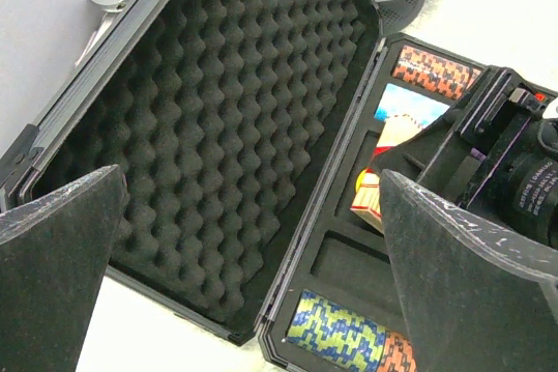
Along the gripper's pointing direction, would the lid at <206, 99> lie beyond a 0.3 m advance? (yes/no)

No

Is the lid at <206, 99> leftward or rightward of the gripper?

left

